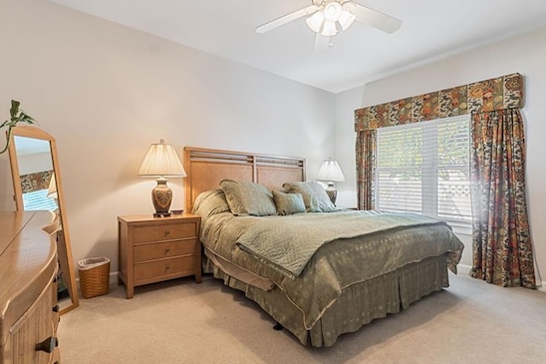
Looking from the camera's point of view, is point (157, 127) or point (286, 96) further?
point (286, 96)

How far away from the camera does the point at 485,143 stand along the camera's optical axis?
126 inches

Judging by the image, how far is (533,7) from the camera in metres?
2.62

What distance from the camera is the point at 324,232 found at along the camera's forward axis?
75.8 inches

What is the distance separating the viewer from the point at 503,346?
6.08 ft

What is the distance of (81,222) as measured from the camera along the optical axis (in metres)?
2.65

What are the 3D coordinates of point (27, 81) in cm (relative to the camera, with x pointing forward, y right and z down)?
(239, -216, -89)

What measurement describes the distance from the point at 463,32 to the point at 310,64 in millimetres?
1736

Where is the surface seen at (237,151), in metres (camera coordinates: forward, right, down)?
(3.78, -0.49, -0.42)

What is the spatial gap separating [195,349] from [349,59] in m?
3.63

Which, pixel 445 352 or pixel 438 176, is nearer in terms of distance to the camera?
pixel 445 352

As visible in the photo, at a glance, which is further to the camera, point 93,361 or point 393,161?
point 393,161

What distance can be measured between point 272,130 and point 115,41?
2228 millimetres

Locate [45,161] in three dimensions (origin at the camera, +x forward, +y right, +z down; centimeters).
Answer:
(229, -193, -18)

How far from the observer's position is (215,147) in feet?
11.7

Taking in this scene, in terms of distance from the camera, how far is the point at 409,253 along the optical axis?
225 cm

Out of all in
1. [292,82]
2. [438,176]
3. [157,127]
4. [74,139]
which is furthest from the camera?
[292,82]

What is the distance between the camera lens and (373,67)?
3925 millimetres

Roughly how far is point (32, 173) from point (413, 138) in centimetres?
439

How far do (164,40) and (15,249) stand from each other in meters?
3.11

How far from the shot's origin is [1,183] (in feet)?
7.42

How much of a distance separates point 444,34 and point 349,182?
8.02 feet

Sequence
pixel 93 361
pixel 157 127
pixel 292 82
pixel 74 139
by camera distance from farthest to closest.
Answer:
pixel 292 82 → pixel 157 127 → pixel 74 139 → pixel 93 361
